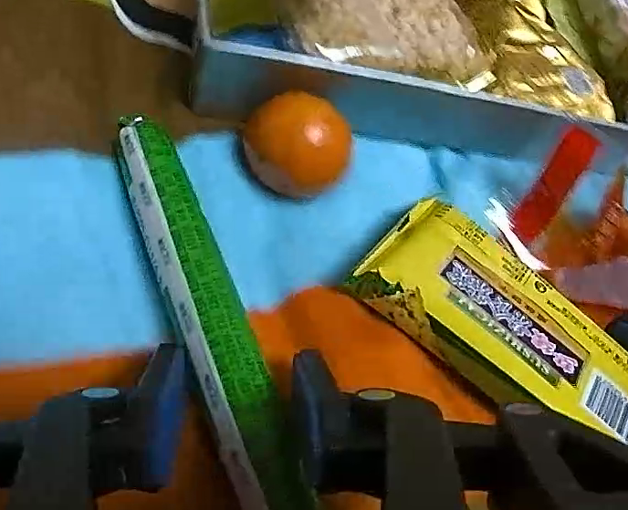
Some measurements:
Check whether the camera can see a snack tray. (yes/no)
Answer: yes
